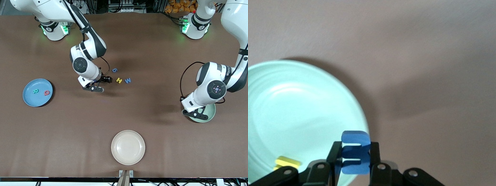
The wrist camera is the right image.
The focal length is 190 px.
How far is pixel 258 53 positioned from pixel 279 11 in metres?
0.060

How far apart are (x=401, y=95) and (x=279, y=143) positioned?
18.7 centimetres

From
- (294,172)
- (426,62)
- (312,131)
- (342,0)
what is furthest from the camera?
(312,131)

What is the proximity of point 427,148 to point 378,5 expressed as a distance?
0.205 m

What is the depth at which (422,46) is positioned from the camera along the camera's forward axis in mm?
229

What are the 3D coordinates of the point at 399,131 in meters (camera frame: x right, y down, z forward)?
(0.039, 0.054, 0.262)

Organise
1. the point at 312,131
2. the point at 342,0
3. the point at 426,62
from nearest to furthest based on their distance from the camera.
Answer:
the point at 342,0
the point at 426,62
the point at 312,131

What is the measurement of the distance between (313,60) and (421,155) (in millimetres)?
202

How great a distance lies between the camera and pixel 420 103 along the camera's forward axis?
0.822 feet

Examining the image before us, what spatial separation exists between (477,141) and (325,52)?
0.244m

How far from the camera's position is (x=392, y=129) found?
0.859 feet

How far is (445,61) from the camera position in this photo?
23.5 centimetres

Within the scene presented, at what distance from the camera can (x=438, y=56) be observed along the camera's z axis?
233 mm

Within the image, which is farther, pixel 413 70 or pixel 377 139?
pixel 377 139

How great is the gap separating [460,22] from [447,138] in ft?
0.510

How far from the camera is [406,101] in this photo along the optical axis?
0.820 ft

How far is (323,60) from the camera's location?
234 millimetres

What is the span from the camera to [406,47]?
23.0cm

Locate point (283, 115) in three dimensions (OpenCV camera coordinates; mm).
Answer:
(-123, 31, 252)

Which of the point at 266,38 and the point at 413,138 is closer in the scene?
the point at 266,38

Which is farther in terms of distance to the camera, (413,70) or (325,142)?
(325,142)

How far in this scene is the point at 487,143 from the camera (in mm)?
267

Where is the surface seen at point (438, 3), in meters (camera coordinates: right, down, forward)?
(0.079, -0.105, 0.215)
